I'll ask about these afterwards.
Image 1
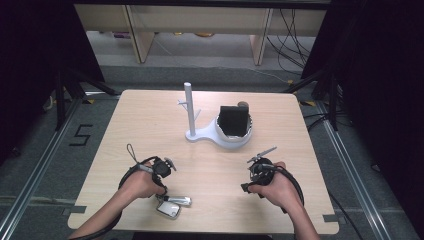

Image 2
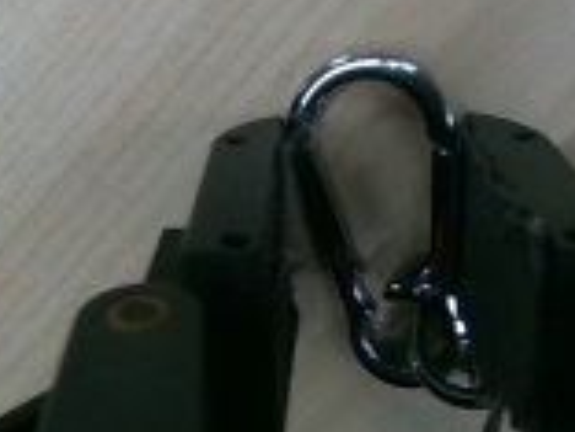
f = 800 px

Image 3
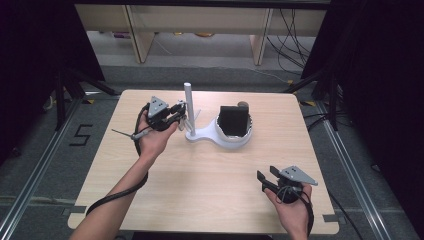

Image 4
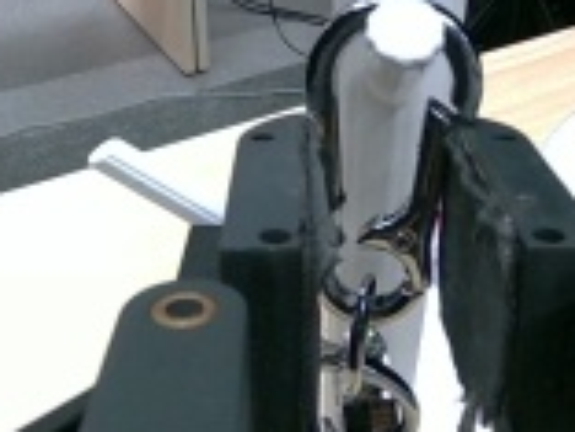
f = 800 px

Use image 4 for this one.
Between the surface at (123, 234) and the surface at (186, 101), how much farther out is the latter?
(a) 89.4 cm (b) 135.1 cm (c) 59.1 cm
(b)
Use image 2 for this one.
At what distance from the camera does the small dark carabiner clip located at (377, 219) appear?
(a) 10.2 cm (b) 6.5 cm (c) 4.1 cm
(a)
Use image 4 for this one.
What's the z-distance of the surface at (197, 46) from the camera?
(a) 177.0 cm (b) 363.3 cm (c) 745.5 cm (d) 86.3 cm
(a)
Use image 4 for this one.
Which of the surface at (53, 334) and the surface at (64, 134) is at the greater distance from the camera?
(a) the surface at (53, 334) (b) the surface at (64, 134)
(b)
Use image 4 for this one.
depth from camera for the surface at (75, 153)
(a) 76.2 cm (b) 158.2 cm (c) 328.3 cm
(b)
